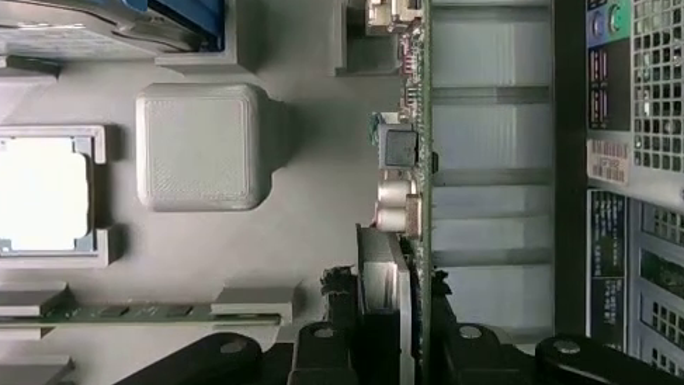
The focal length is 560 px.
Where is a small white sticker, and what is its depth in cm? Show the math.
Pixel: (606, 158)
Endpoints: (608, 141), (608, 181)
Span in the image = 181 - 141 = 40 px
Real span ~ 1.7 cm
Depth = focal length * real span / span in the image = 560 * 1.7 / 40 = 23.8 cm
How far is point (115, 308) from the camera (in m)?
0.253
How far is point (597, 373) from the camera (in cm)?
9.3
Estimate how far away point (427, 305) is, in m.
0.118
